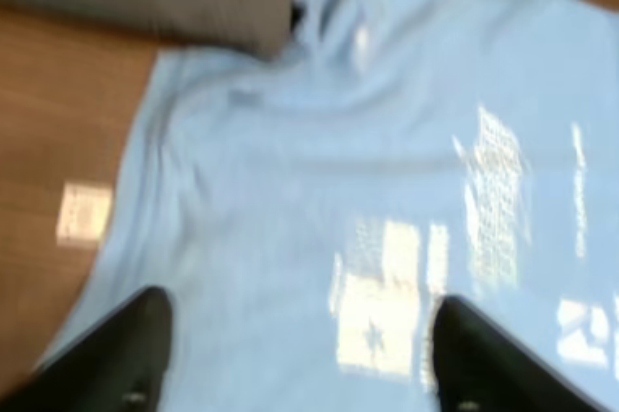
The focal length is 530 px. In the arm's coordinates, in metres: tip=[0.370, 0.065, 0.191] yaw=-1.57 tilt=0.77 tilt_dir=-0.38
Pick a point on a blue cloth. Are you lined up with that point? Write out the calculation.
Blue cloth: pixel (496, 145)
Where the gripper would land if lowered vertically: (171, 276)
Error right in the picture ≈ 0.215 m
Error up in the picture ≈ 0.090 m
Picture right, in the arm's axes = (cos(yaw), sin(yaw)) = (cos(-1.57), sin(-1.57)) = (0.001, -1.000)
Picture up, in the arm's axes = (-sin(yaw), cos(yaw)) = (1.000, 0.001)
Move = error right * picture right + error up * picture up = 0.215 * (0.001, -1.000) + 0.090 * (1.000, 0.001) = (0.090, -0.215) m
Goal = tip + move = (0.370, 0.065) + (0.090, -0.215) = (0.460, -0.150) m
Length of the move = sqrt(0.090^2 + (-0.215)^2) = 0.233 m
Lined up (within 0.02 m)? 0.233 >= 0.02, so no
